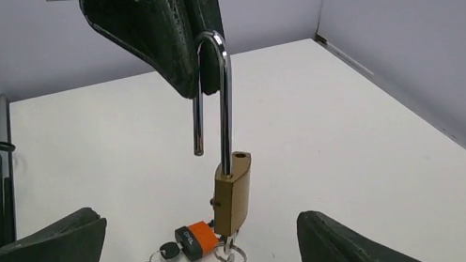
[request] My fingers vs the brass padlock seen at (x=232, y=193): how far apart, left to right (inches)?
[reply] 0.5 inches right
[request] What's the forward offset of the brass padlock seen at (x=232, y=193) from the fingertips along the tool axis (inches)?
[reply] 0.2 inches
